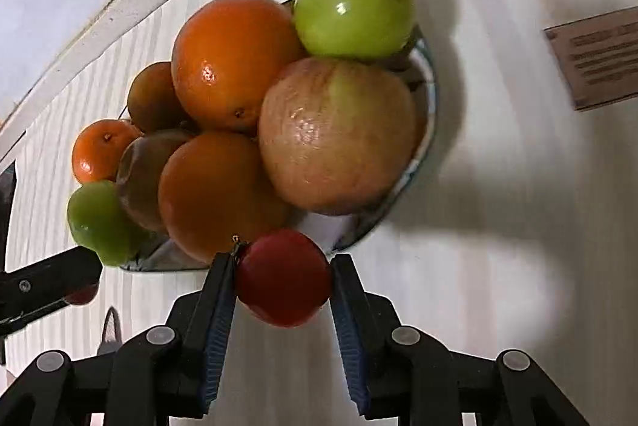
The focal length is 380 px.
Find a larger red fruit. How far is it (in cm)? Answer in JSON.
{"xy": [282, 280], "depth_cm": 10.7}
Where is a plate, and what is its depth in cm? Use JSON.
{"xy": [430, 97], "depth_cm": 15.1}
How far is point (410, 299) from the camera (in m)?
0.159
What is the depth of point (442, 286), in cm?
15.2
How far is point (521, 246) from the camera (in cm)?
13.6
